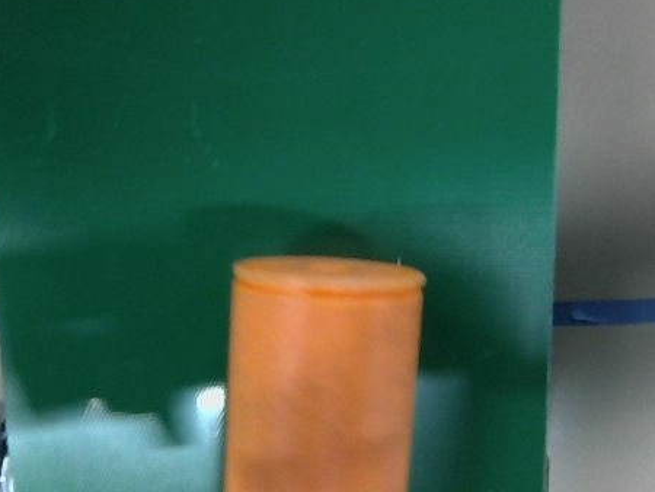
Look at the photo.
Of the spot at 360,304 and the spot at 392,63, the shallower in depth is the spot at 360,304.
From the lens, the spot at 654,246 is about 27.2 centimeters away.
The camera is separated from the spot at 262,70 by 17.2 centimeters.
